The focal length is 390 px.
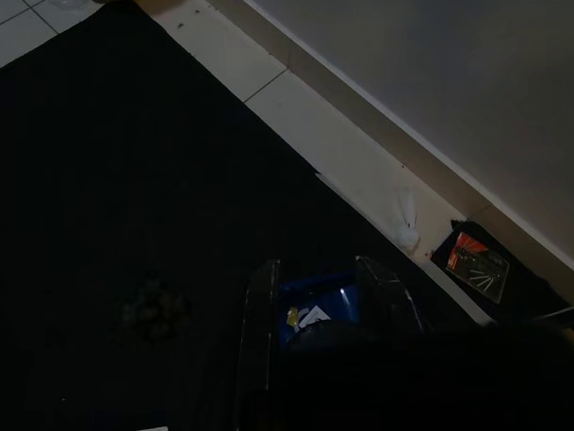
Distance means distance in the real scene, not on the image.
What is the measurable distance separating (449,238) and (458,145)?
0.192 metres

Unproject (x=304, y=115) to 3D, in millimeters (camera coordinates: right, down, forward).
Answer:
(40, -224, 861)

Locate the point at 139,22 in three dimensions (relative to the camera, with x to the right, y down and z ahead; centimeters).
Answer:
(-35.1, -45.9, 91.0)

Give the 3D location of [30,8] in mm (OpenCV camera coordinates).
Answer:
(-597, -483, 896)

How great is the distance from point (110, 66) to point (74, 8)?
0.192 meters

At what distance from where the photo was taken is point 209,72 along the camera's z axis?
880 millimetres

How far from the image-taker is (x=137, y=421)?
0.632m

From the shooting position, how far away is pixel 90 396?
2.100 feet

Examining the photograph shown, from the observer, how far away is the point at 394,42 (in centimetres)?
64.8

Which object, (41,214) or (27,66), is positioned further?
(27,66)

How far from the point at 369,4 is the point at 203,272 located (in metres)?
0.547

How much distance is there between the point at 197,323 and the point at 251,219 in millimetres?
218

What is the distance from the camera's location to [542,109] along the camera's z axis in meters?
0.544

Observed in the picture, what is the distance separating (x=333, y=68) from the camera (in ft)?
2.618

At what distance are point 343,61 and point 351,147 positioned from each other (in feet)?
0.583

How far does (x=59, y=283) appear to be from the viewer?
693 mm

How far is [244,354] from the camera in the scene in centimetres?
8.3

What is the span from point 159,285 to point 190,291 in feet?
0.184

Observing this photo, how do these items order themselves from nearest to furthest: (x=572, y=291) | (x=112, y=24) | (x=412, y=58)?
1. (x=412, y=58)
2. (x=572, y=291)
3. (x=112, y=24)

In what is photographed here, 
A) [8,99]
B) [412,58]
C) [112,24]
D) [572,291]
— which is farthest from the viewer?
[112,24]

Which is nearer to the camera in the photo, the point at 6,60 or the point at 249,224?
the point at 249,224

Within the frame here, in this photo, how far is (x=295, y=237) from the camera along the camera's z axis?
0.756 metres

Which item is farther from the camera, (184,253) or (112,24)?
(112,24)
